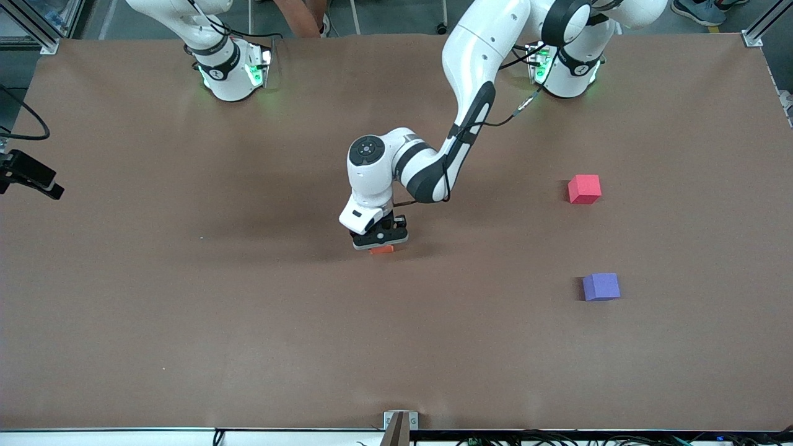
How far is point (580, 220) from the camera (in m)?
1.133
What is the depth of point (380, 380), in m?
0.995
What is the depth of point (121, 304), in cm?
107.0
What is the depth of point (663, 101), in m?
1.276
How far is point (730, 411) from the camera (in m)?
0.953
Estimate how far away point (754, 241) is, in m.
1.098
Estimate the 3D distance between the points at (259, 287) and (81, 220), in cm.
56.5
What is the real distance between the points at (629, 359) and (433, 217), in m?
0.602
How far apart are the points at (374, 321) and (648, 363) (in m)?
0.680
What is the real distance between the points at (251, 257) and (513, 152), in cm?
80.8
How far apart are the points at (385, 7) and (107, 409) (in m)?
2.411
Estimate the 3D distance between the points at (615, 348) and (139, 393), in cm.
117.2
